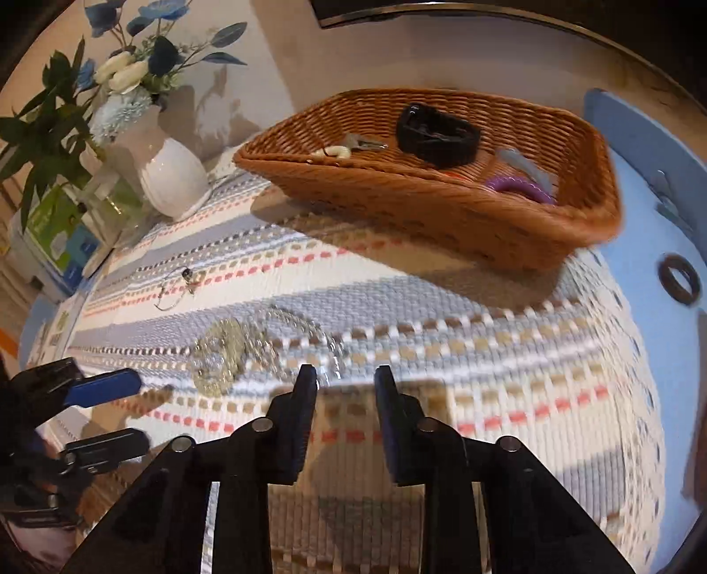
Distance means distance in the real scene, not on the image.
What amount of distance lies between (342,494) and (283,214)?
0.228m

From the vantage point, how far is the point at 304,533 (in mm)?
93

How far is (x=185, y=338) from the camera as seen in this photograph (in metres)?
0.189

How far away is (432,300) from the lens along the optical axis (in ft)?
0.482

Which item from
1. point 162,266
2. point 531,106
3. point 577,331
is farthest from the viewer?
point 162,266

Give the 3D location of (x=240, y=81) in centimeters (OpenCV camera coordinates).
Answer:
(-16.0, -32.7, 28.2)

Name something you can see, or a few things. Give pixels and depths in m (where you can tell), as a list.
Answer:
- dark ring (678, 277)
- silver chain (309, 331)
- blue table (653, 247)
- purple ring (522, 188)
- wicker basket (464, 225): 0.121 m
- black band (435, 134)

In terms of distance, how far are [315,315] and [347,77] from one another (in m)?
0.344

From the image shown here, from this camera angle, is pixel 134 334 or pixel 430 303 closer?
pixel 430 303

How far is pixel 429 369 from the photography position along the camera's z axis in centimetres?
12.6

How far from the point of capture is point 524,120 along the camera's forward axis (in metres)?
0.163

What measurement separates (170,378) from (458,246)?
0.733ft

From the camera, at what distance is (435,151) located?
168 mm

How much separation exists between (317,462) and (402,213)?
14.4cm

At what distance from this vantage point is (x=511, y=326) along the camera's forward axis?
4.87 inches

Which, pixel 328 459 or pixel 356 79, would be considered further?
pixel 356 79

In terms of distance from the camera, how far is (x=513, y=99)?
0.520 feet

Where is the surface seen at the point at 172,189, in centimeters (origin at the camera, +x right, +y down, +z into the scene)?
(-23.1, -14.8, 28.2)
